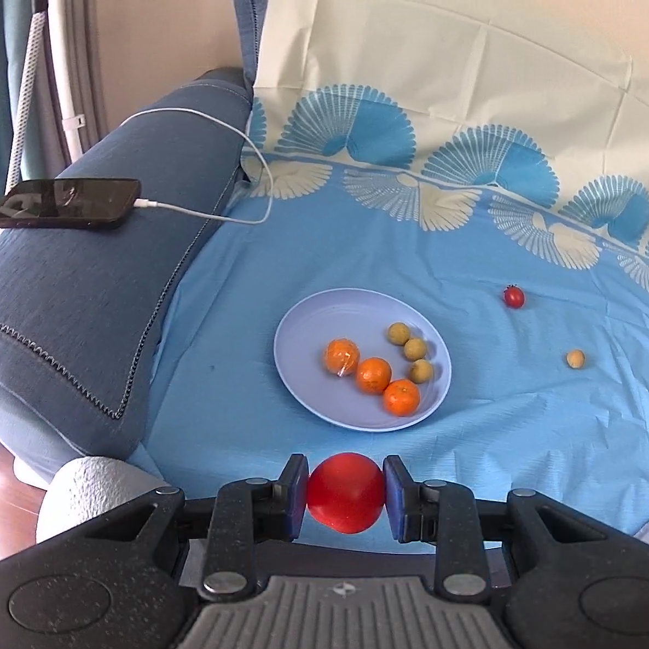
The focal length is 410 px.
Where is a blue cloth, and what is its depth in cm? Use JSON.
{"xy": [597, 438], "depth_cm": 43.1}
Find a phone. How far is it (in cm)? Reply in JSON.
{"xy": [77, 203], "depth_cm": 30.7}
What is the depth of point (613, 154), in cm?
62.2
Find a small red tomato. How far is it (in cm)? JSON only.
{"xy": [345, 490], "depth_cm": 12.8}
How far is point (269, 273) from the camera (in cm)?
52.3
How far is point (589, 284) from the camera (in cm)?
63.5
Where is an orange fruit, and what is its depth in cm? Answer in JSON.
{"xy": [372, 374], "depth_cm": 41.1}
